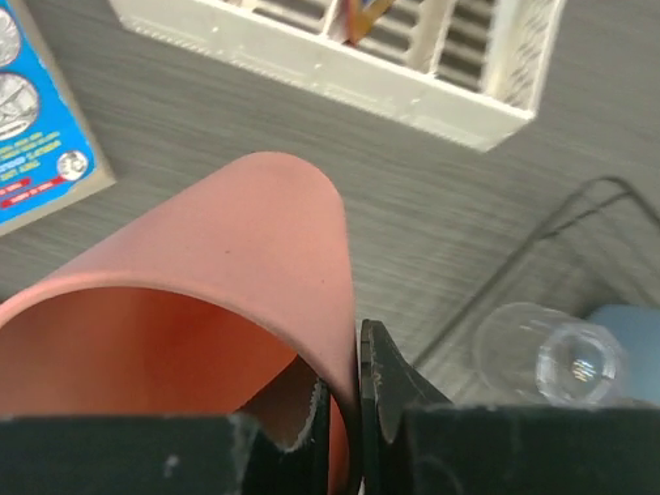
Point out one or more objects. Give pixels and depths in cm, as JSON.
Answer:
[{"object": "pink cup", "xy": [204, 276], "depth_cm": 9.7}]

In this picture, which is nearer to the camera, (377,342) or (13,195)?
(377,342)

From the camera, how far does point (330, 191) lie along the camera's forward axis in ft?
0.678

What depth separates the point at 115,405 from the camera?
0.150 m

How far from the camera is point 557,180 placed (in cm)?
46.0

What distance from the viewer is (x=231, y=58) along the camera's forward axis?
0.429m

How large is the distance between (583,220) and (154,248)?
0.445 meters

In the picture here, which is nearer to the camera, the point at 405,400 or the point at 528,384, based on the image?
the point at 405,400

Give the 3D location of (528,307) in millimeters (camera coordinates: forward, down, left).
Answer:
(416, 50, -166)

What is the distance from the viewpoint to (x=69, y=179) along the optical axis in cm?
39.5

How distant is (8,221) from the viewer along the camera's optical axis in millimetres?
391

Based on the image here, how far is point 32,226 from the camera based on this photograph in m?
0.413

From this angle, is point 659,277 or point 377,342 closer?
point 377,342

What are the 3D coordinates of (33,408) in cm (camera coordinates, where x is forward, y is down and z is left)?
(12.5, 3.9, 7.1)

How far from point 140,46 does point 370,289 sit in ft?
0.904

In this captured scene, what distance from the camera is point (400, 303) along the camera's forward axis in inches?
17.17

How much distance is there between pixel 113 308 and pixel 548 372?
0.935ft

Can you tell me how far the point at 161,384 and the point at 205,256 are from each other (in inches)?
3.16
